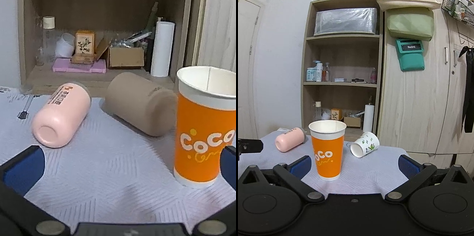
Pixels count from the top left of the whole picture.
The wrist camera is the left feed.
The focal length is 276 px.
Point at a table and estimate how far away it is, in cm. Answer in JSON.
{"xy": [111, 173], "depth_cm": 33.3}
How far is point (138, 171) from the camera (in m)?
0.34
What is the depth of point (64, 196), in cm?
28.6
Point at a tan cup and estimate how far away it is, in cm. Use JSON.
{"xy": [143, 104], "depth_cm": 39.7}
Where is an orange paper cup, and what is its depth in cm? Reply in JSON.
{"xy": [209, 129], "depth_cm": 27.4}
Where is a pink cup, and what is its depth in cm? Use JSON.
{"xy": [62, 114], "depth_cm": 35.4}
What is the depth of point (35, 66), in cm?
88.6
